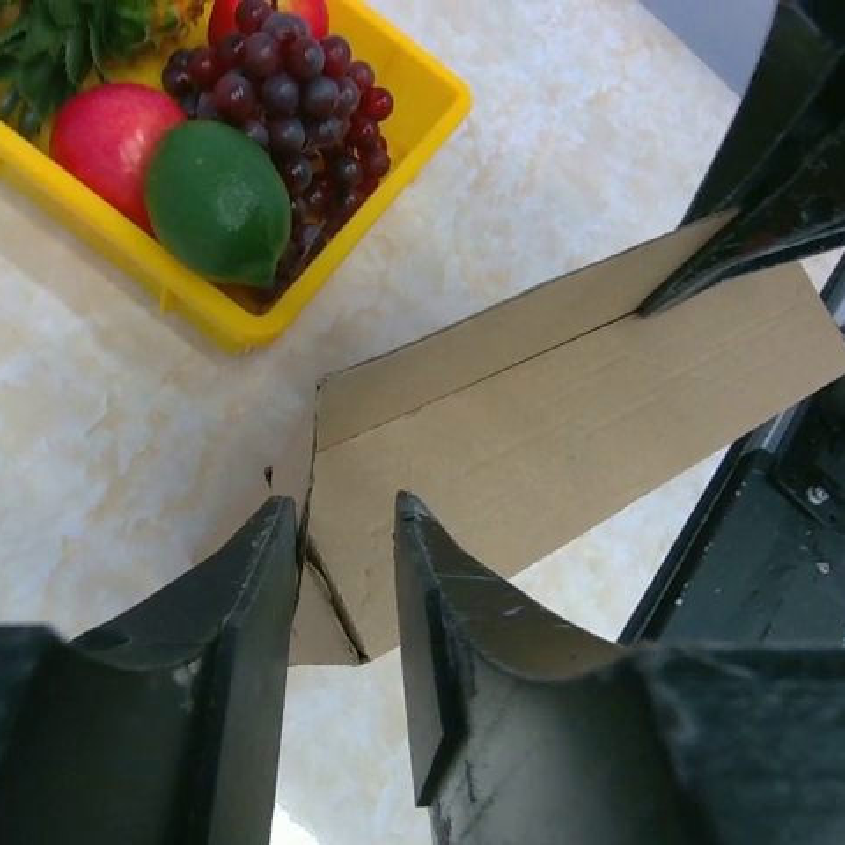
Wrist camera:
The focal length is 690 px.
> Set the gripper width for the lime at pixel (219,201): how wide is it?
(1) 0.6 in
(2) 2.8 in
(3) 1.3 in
(2) 2.8 in
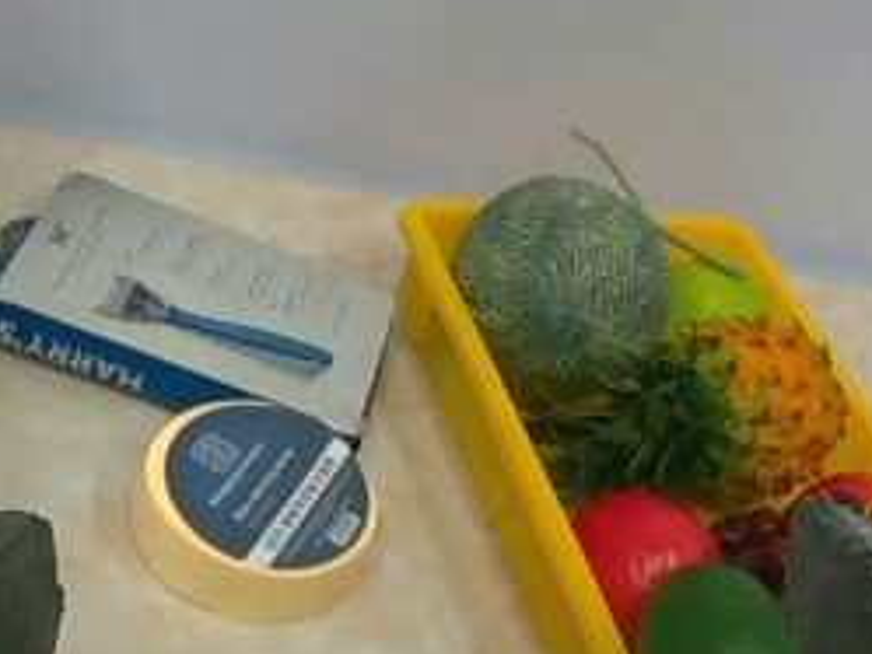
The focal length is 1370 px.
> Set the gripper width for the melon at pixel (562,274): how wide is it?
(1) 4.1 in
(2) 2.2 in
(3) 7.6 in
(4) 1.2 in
(1) 4.1 in
